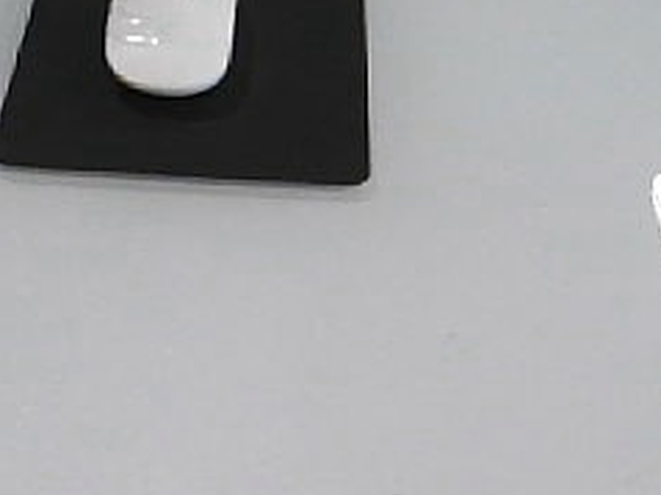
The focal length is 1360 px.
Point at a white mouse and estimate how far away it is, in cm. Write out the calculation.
Position in the image: (170, 20)
Edge pixels: (109, 20), (230, 35)
Size in the image = sqrt((230 - 109)**2 + (35 - 20)**2) = 122 px
True size ~ 5.6 cm
Distance = focal length * true size / size in the image = 1360 * 5.6 / 122 = 62.4 cm
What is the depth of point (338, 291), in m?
0.553
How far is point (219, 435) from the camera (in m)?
0.490
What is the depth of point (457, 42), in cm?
69.8
